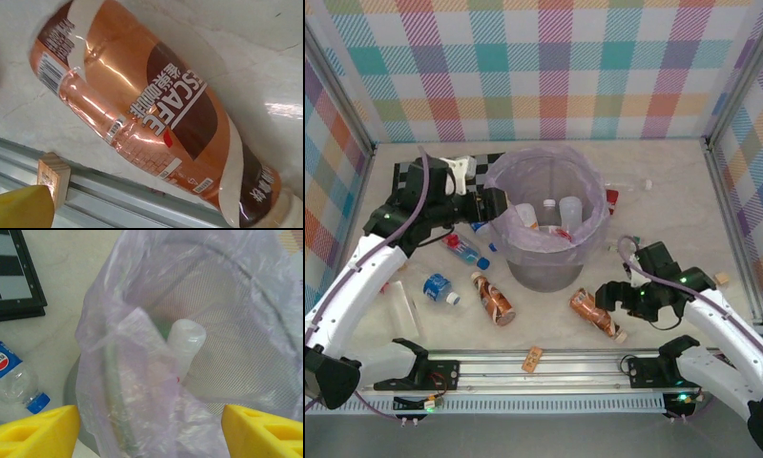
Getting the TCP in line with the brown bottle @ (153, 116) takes 1.2 cm to the left and 1.2 cm up.
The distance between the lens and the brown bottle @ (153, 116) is 11.9 cm.
